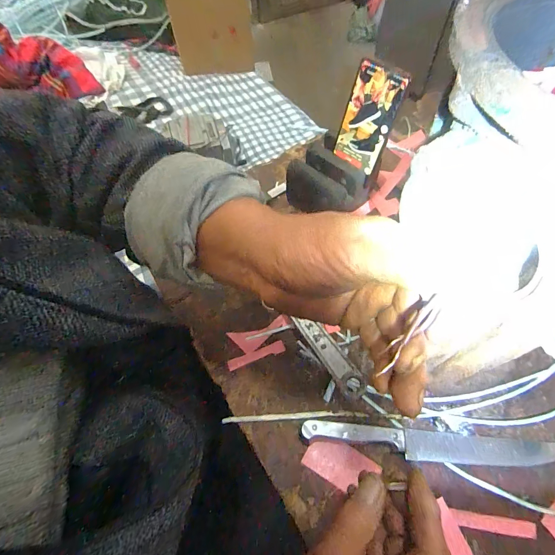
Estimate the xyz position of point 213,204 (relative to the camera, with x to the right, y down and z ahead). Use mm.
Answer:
(-45, -54, 239)

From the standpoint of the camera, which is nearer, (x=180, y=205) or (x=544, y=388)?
(x=180, y=205)

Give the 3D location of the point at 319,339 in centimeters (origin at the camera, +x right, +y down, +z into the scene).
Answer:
(5.3, 7.4, 39.2)

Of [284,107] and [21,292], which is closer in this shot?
[21,292]

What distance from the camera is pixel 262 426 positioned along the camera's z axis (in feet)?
1.28

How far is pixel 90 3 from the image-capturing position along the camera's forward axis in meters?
1.16

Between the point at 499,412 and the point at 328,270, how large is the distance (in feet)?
1.11

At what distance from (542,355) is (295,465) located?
1.115 feet

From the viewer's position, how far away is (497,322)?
9.26 inches

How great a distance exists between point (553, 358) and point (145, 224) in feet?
1.62

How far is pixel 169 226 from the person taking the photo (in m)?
0.24

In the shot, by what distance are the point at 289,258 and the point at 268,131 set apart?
842 mm

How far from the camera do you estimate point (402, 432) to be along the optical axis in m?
0.36

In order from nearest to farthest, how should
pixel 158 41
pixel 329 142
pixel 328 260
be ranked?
pixel 328 260 → pixel 329 142 → pixel 158 41

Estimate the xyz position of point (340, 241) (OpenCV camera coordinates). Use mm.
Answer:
(37, -21, 185)

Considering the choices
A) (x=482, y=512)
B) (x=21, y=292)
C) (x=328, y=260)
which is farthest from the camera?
(x=482, y=512)

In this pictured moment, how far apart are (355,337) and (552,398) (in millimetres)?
243

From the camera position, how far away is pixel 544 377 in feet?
1.26

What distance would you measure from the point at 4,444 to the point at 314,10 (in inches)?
109.86

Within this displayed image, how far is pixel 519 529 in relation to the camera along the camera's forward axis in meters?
0.32

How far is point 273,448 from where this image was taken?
379mm

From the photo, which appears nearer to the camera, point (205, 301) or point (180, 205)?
point (180, 205)

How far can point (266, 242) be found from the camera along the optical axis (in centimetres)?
21.3
